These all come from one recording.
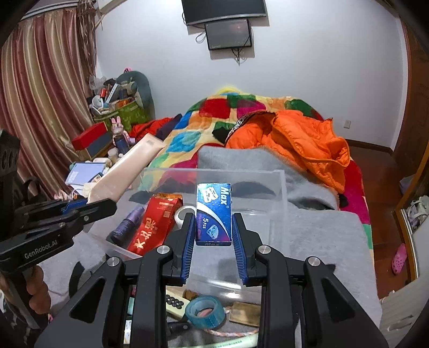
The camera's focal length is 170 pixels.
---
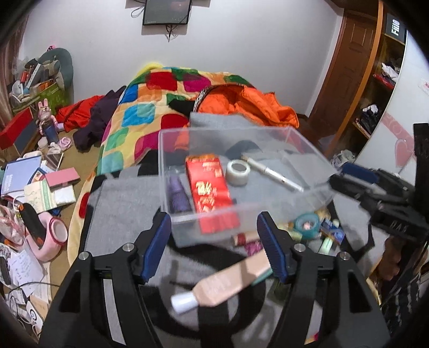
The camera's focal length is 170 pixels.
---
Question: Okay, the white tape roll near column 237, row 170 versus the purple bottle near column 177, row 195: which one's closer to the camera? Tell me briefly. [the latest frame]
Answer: Going with the purple bottle.

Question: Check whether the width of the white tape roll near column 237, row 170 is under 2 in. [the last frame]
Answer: yes

